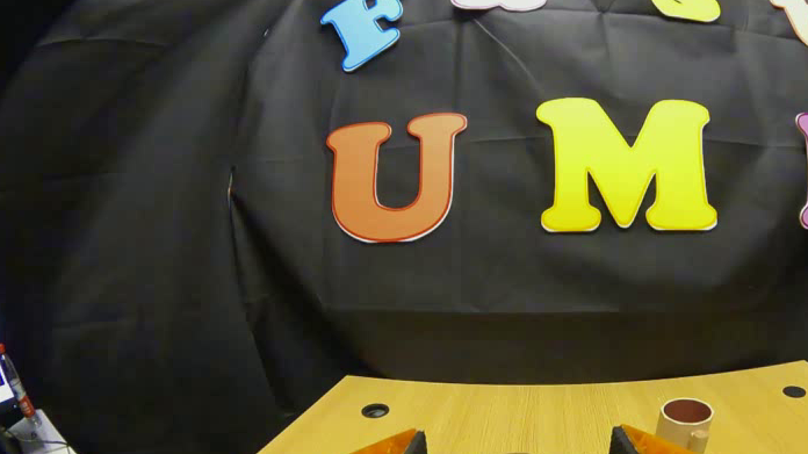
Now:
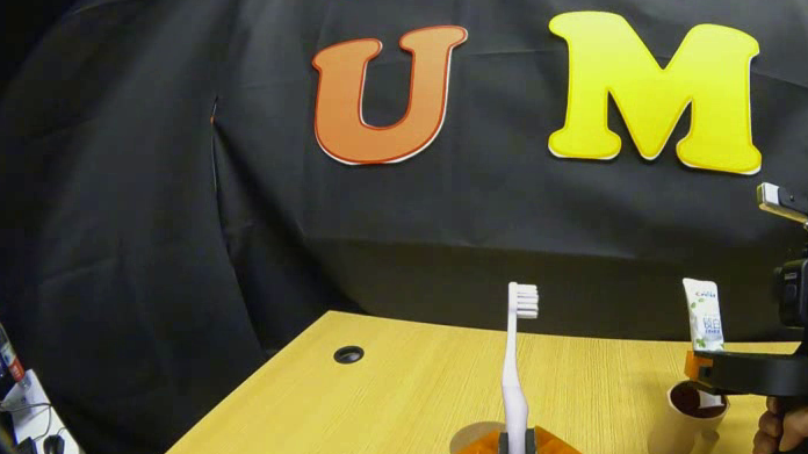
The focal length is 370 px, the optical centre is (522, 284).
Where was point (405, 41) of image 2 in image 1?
[412, 126]
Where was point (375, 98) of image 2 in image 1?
[388, 180]
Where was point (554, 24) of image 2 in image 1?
[540, 112]
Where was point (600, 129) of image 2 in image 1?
[583, 205]
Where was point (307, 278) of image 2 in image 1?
[325, 345]
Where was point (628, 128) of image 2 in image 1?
[606, 202]
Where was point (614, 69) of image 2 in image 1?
[591, 151]
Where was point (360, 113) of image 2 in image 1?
[375, 194]
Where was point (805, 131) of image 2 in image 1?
[752, 184]
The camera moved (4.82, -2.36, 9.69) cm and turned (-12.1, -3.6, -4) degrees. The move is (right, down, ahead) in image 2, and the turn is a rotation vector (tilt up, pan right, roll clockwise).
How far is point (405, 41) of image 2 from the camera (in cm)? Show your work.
In image 1: (412, 126)
Lens distortion: too large to triangulate
Depth ≈ 48.9 cm
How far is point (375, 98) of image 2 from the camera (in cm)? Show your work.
In image 1: (388, 180)
Lens distortion: too large to triangulate
Depth ≈ 52.9 cm
